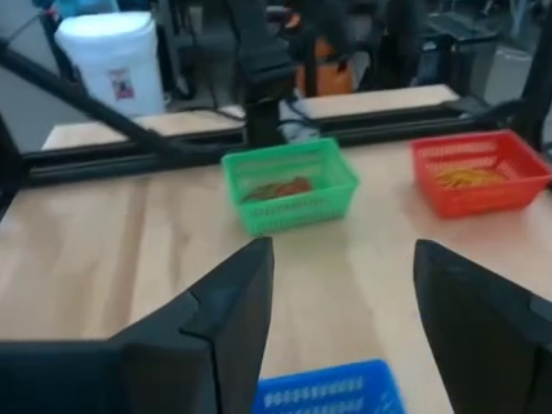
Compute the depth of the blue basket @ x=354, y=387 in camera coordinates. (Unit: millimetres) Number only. 317
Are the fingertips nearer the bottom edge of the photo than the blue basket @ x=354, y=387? no
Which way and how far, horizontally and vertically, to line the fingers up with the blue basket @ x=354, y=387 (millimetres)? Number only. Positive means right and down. [+26, +202]
